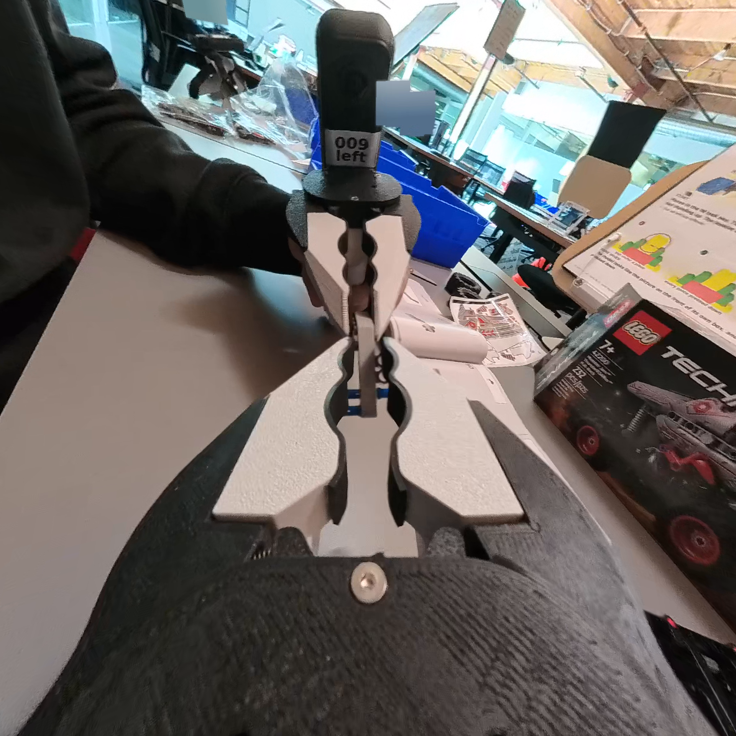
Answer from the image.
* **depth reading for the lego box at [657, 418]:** 0.261m.
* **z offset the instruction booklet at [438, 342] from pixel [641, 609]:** 0.114m.
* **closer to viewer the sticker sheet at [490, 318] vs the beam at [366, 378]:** The beam.
